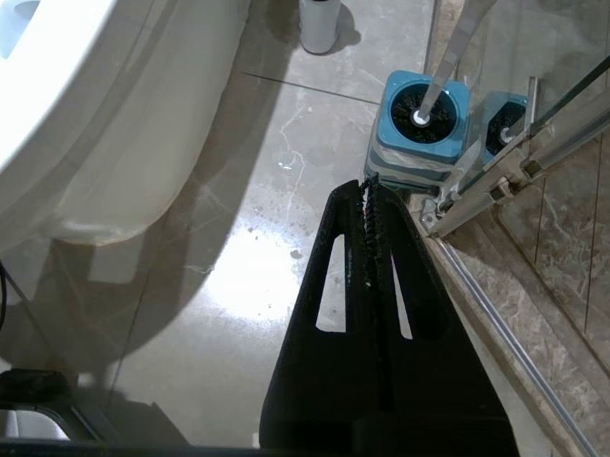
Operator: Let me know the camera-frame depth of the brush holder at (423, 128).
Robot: 523 mm
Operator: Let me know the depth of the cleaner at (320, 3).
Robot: 598 mm
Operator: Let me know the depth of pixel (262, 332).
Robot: 610 mm
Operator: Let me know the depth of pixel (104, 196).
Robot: 500 mm
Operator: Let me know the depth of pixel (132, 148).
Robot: 478 mm
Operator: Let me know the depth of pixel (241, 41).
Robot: 708 mm
